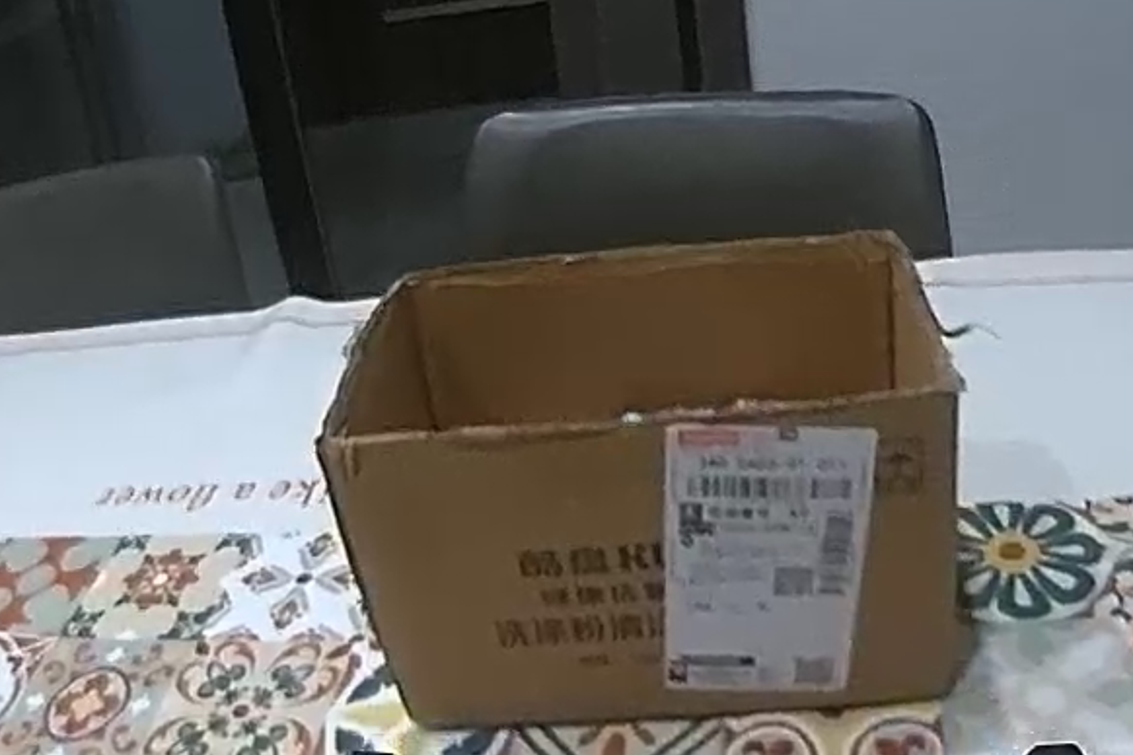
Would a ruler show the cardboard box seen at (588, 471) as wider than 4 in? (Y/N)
Y
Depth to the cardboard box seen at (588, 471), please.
16.6 in
